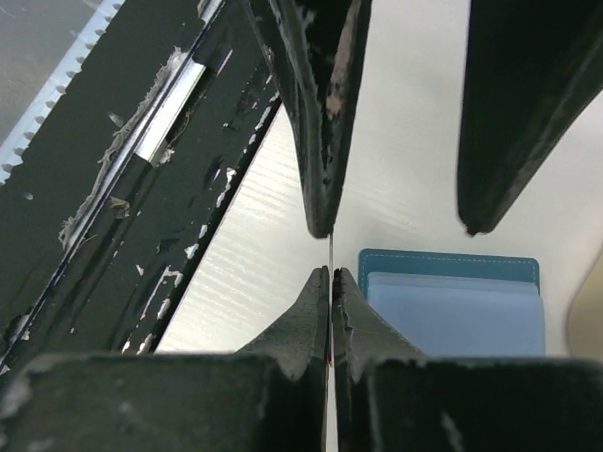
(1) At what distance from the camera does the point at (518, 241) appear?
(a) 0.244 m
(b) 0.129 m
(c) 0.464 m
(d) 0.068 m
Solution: (a)
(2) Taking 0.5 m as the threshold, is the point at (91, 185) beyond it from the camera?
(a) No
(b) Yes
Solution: (a)
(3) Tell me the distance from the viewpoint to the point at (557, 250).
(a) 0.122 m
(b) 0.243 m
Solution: (b)
